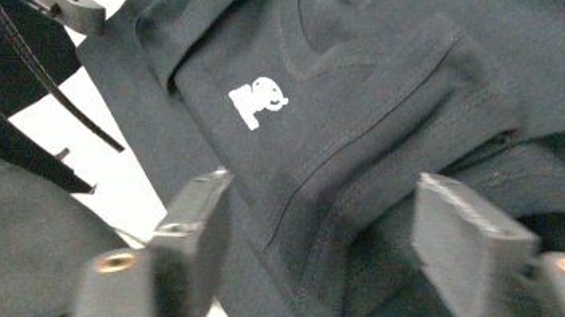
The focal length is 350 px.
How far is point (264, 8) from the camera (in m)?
0.197
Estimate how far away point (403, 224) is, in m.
0.134
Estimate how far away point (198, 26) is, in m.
0.184
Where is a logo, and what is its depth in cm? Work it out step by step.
Location: (258, 102)
Edges: (239, 112), (277, 87)
Apparent size = √((277 − 239)² + (112 − 87)²) = 45 px
Actual size ≈ 2.3 cm
Distance = focal length × actual size / apparent size = 350 × 2.3 / 45 = 17.9 cm
